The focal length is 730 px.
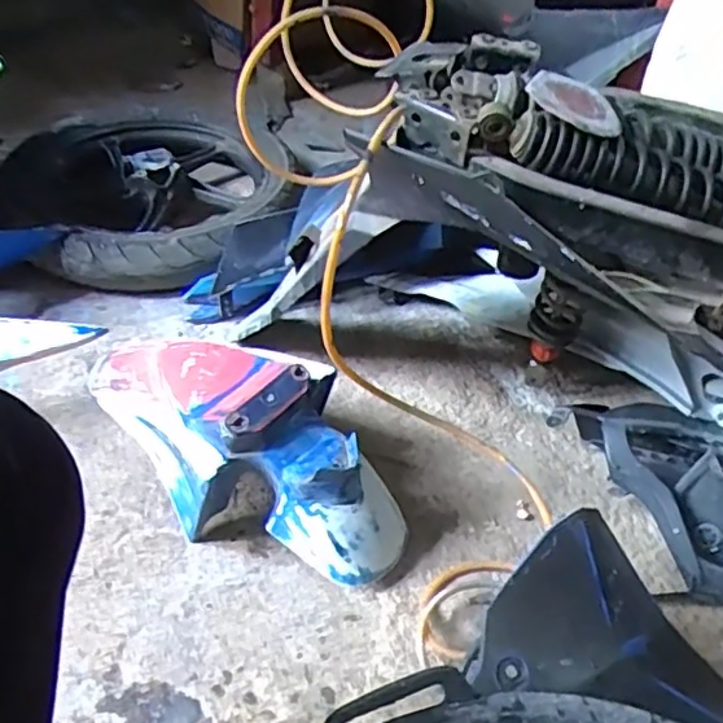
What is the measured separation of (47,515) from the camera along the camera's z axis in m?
0.394

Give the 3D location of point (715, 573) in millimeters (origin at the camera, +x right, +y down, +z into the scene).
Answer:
(361, 216, 742)

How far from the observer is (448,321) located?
105.9 centimetres

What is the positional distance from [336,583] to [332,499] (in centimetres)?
10.3

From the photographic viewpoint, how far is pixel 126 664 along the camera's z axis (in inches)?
26.75

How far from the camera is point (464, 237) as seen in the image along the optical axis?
40.64 inches

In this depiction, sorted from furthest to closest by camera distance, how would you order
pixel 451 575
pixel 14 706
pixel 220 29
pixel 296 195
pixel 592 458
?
pixel 220 29 → pixel 296 195 → pixel 592 458 → pixel 451 575 → pixel 14 706

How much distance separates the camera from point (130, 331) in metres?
0.992

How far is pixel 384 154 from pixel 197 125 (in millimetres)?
727

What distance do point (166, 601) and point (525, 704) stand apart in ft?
1.269

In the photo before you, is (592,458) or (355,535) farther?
(592,458)

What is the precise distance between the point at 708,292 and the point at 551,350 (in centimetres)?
34.4

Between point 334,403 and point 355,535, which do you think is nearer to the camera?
point 355,535

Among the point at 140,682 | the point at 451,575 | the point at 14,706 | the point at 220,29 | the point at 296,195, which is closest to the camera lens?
the point at 14,706

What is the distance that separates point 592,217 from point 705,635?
459 mm

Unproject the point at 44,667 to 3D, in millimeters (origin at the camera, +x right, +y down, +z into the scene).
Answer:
(-165, 159, 378)

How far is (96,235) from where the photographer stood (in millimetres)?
1010

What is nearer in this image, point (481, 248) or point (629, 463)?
point (629, 463)

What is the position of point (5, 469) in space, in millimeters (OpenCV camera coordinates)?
(-187, 57, 382)

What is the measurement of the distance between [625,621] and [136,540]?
0.489 metres

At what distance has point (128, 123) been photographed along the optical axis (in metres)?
1.279

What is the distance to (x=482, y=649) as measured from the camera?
25.59 inches

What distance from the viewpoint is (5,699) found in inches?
14.23
